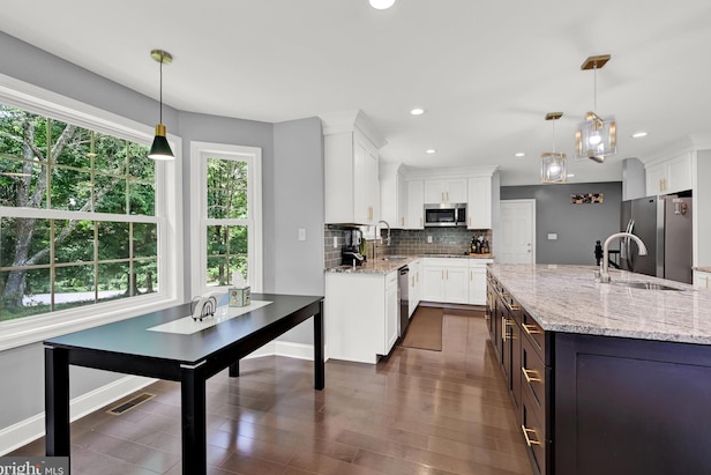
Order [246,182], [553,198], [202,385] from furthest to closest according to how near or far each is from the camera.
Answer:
[553,198] > [246,182] > [202,385]

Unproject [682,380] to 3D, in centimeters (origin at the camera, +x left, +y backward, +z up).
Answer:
(-119, -115, -52)

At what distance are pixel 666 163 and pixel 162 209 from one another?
6.12 meters

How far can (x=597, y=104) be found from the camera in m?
2.82

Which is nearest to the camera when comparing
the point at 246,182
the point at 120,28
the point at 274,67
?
the point at 120,28

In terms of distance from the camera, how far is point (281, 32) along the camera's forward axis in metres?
1.85

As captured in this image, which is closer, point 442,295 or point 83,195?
point 83,195

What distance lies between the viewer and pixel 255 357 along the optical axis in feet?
10.6

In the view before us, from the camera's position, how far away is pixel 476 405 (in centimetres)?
231

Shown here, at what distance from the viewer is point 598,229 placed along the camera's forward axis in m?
6.66

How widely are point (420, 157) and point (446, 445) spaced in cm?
379

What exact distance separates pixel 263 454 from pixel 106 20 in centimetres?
254

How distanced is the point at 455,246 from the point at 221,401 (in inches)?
185

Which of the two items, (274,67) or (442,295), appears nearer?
(274,67)

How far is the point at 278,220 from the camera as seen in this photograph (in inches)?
129

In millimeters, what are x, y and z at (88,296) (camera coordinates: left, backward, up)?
(1972, -2374, -435)

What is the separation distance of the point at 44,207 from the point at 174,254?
97 centimetres

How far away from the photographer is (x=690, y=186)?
12.7 feet

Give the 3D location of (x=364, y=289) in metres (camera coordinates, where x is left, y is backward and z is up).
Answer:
(-0.09, -3.11, -0.51)

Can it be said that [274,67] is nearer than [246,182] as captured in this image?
Yes

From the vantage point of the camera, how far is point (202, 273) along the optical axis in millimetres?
3118

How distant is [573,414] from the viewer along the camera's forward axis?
1253 mm

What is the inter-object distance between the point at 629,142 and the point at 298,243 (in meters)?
4.23
